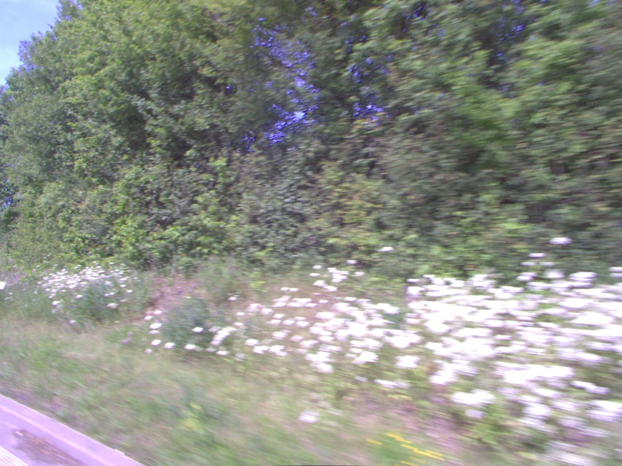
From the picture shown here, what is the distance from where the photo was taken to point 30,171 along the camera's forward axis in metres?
17.0

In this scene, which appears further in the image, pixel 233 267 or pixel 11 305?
pixel 11 305

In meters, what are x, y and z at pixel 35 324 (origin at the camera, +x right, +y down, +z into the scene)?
(-5.24, 1.68, 7.32)

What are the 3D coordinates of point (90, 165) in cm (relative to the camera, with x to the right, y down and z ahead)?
(-739, -217, 1295)

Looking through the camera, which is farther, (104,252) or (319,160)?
(104,252)

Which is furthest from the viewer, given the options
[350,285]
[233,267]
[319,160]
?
[319,160]

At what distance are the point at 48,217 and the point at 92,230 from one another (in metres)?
3.86

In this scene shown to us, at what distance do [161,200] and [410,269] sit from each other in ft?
24.3

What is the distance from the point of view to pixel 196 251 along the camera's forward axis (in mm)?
9037

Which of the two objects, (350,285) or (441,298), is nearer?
(441,298)

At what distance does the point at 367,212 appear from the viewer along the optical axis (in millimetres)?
6429

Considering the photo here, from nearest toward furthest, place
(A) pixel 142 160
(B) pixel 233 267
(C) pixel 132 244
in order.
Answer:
(B) pixel 233 267 < (C) pixel 132 244 < (A) pixel 142 160

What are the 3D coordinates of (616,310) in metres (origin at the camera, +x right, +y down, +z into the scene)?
(2.58, 0.63, 3.16)

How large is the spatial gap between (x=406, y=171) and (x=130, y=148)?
8455mm

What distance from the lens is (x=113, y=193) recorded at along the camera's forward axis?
10899mm

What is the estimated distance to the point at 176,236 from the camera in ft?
30.3

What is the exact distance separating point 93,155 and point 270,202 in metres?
7.81

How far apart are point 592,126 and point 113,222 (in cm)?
1149

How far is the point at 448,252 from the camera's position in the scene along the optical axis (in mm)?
5264

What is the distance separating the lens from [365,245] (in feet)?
20.3

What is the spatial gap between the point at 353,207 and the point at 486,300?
2.95 m

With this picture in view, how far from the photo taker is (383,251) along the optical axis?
19.4ft

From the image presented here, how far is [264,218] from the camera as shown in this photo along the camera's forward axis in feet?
25.4
